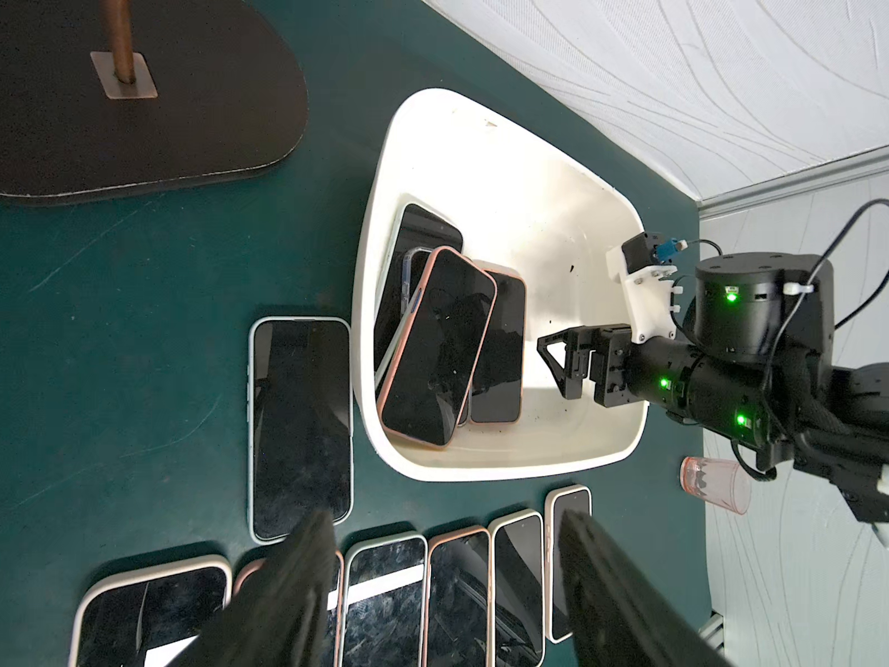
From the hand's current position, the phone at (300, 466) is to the left.
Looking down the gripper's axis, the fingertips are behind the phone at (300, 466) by 5.4 inches.
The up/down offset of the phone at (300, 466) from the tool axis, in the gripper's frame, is 4.8 inches down.
